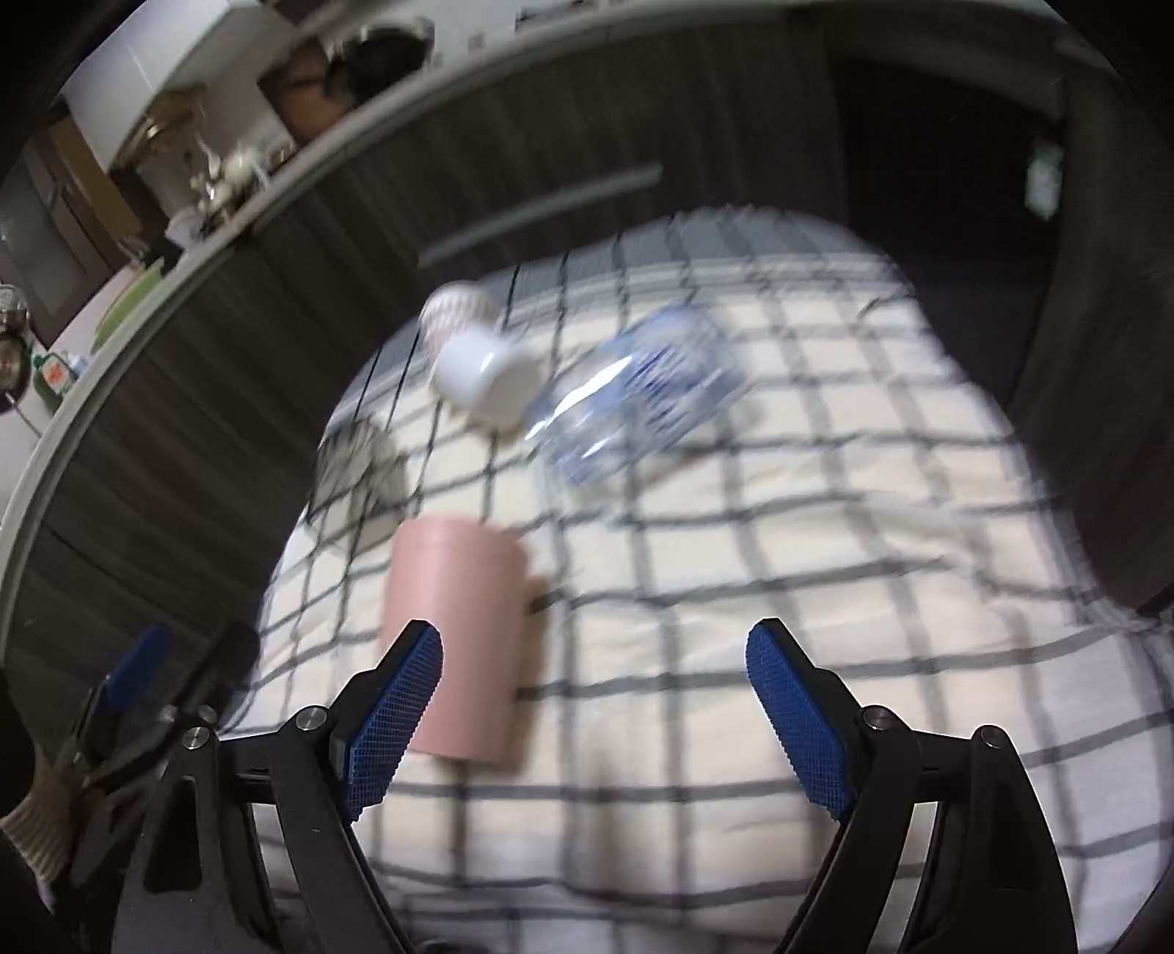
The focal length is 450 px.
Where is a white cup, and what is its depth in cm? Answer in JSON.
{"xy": [483, 372], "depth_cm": 28.6}
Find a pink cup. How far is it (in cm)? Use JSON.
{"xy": [458, 574], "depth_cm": 18.9}
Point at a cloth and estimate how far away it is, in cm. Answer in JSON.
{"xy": [862, 501], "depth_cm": 20.3}
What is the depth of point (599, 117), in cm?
65.0
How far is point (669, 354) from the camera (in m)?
0.222
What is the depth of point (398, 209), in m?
0.792
